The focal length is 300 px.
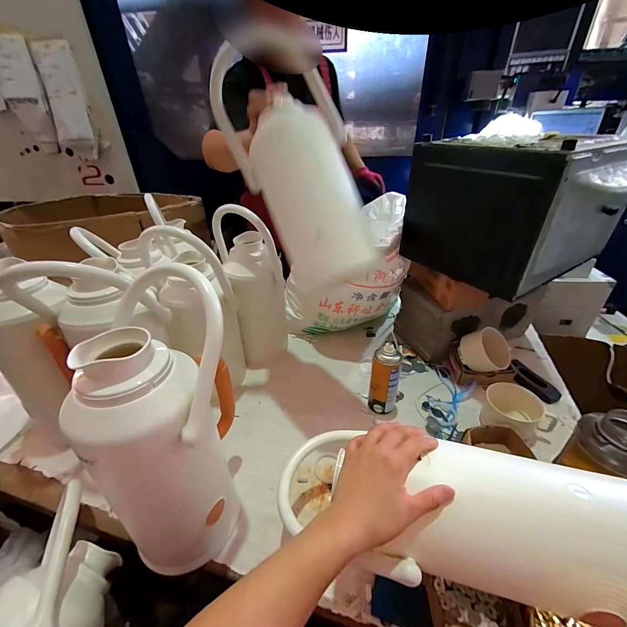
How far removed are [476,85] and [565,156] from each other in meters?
1.19

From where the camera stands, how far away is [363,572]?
469 mm

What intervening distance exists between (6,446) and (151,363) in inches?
25.63

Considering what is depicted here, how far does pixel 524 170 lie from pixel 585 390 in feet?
3.20

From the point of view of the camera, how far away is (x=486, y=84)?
1.33 m

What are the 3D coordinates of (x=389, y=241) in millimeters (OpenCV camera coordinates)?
(186, -176, 741)

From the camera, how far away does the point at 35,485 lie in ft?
2.03

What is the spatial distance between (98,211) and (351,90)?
1.42 meters

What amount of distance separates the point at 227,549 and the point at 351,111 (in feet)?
6.44

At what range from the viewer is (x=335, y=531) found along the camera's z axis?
0.31 m

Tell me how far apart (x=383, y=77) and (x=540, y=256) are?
1.50m

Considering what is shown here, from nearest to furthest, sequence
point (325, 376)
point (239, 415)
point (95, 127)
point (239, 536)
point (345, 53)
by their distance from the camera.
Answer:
point (239, 536)
point (239, 415)
point (325, 376)
point (345, 53)
point (95, 127)

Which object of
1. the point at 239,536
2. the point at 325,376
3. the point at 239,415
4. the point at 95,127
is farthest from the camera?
the point at 95,127

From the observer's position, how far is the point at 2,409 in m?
0.75

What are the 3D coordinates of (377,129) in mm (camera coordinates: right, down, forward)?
(351, -1009, 1654)

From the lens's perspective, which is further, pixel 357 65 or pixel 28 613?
pixel 357 65

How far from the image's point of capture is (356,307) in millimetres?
873

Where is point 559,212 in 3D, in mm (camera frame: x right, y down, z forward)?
(437, -179, 537)

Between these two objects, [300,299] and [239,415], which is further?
[300,299]

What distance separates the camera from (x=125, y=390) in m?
0.33

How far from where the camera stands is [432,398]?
30.37 inches

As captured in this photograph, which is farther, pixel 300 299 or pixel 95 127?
pixel 95 127

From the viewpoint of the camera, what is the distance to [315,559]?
299mm
